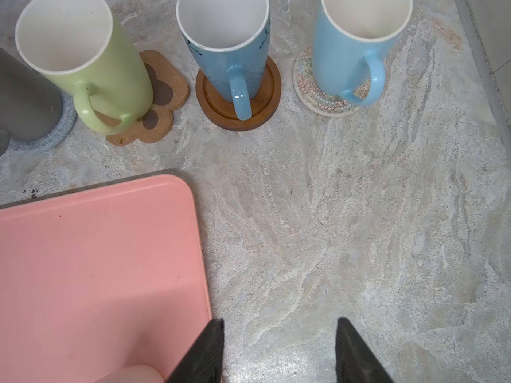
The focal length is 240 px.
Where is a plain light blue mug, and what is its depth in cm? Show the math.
Location: (353, 44)
Endpoints: (317, 13), (394, 43)
Size in pixels = √((394 - 317)² + (43 - 13)²) = 83 px
Actual size ≈ 7.3 cm
Distance = focal length · actual size / size in pixels = 240 · 7.3 / 83 = 21.1 cm
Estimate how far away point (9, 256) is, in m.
0.282
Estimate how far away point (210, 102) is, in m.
0.311
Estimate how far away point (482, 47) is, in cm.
39.3
